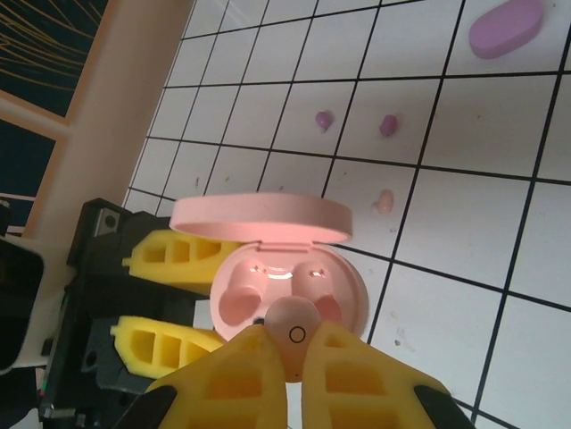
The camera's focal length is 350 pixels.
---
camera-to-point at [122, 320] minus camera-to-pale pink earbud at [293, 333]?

5.0 cm

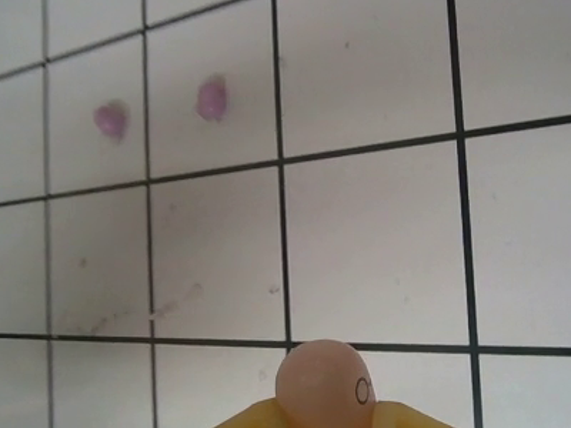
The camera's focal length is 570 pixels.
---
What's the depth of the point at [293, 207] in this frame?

30.8 cm

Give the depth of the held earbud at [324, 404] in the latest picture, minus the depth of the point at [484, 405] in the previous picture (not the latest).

-20.1 cm

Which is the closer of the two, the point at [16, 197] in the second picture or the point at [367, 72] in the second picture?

the point at [367, 72] in the second picture

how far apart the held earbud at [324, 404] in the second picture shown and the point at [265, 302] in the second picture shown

23.3 cm

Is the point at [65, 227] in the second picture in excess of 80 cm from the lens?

no

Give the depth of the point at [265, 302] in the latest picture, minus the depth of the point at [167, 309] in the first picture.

13.1 cm

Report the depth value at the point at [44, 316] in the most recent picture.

41.2 cm

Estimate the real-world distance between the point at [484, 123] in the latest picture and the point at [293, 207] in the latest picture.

10.8 cm

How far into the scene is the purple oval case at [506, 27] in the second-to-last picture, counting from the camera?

32.1 cm

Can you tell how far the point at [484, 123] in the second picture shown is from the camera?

25.6 cm

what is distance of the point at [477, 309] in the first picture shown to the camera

30.2 cm

